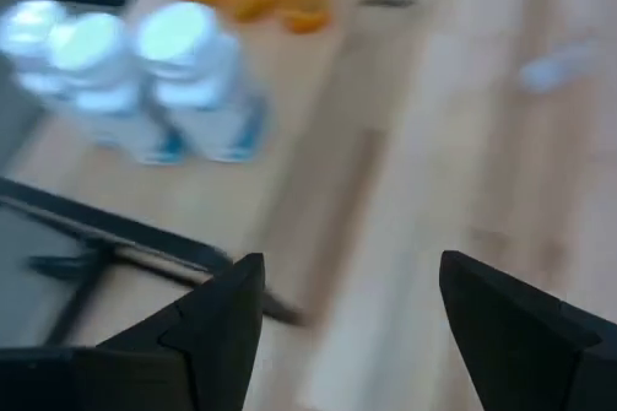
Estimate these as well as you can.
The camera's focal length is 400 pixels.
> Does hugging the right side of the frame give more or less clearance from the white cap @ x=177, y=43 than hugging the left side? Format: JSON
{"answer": "more"}
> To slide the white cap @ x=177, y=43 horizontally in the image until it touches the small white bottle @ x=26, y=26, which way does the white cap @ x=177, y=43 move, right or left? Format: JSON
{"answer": "left"}
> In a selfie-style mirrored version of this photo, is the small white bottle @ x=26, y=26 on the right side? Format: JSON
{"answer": "yes"}
